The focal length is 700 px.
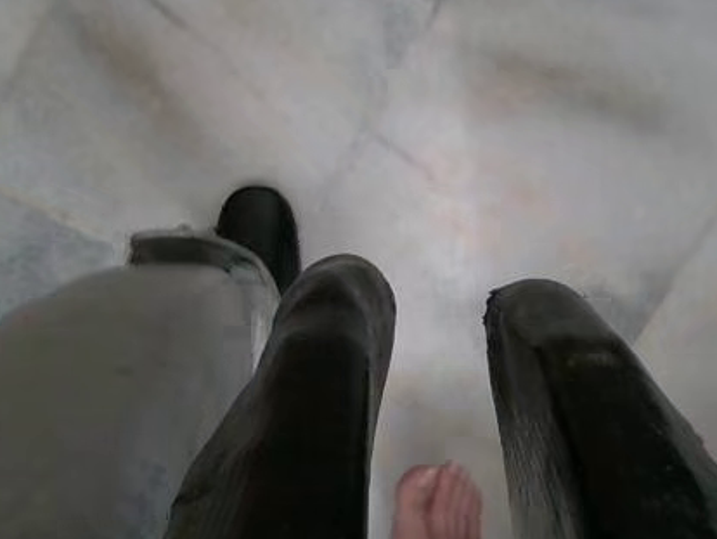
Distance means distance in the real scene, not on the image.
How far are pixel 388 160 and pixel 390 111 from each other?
0.04 meters

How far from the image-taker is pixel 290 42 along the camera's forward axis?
60.9 centimetres

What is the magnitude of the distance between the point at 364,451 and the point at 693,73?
2.203 feet

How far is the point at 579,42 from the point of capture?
2.022ft

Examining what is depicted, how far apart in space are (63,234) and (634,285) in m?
0.52

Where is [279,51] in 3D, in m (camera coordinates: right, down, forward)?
(-0.069, -0.190, 0.610)

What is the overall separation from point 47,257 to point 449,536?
0.42 metres

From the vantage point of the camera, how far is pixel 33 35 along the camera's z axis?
0.60 meters

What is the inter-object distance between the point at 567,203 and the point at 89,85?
0.43 meters

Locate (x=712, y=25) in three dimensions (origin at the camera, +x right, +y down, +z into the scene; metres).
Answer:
(0.324, -0.224, 0.623)

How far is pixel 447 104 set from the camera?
62.0cm

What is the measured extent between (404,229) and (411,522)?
0.25 metres

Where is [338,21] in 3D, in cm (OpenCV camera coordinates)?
(-1.8, -21.6, 60.9)

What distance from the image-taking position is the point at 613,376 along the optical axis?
0.221ft

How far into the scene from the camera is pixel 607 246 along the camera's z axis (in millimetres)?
642

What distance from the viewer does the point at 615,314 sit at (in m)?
0.65

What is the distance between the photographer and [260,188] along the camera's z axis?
620 millimetres

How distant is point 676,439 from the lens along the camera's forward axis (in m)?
0.06
